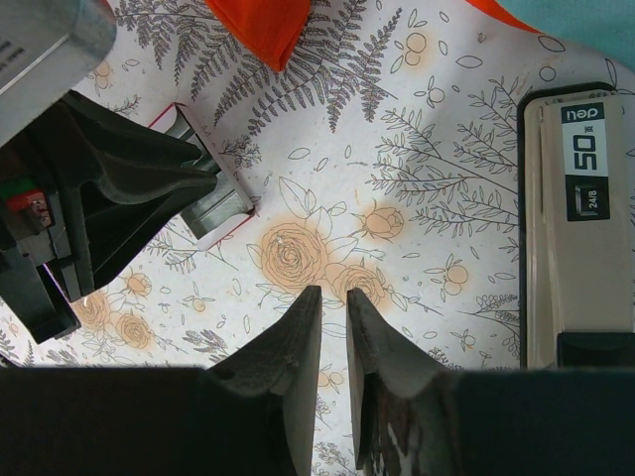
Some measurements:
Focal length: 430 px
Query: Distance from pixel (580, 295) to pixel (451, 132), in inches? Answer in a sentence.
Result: The straight-line distance between pixel (451, 132) and pixel (580, 295) is 3.5 inches.
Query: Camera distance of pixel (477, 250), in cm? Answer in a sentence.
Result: Pixel (477, 250) has a depth from the camera of 20.3 centimeters.
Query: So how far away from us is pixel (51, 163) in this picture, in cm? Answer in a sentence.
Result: The depth of pixel (51, 163) is 10.7 centimeters.
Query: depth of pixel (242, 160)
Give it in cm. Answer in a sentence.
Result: The camera is separated from pixel (242, 160) by 23.4 centimeters.
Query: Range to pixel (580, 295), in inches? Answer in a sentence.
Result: Pixel (580, 295) lies at roughly 5.6 inches from the camera.
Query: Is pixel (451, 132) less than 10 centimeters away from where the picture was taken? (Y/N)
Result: N
